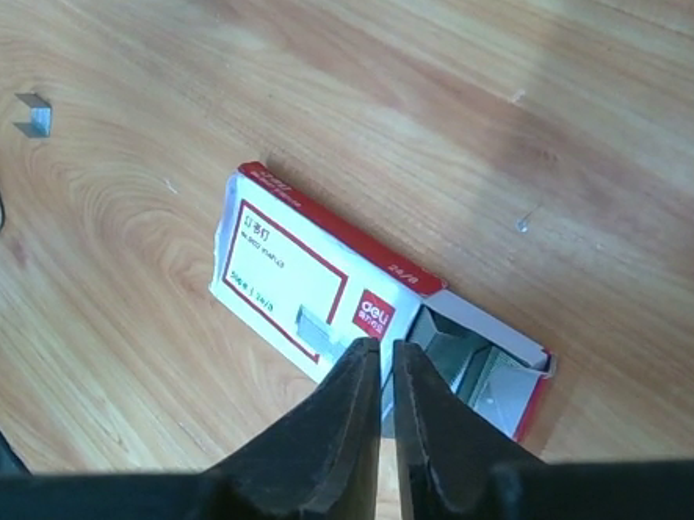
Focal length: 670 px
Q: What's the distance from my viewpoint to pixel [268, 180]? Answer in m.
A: It's about 0.183 m away.
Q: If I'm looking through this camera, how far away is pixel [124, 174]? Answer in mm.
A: Close to 242 mm.
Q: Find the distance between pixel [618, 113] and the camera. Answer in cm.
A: 12.5 cm.
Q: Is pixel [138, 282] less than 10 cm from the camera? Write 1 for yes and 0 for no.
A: 0
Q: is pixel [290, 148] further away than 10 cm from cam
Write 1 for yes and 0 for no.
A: 1
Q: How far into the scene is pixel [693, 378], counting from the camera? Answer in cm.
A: The camera is 12.4 cm from pixel [693, 378].
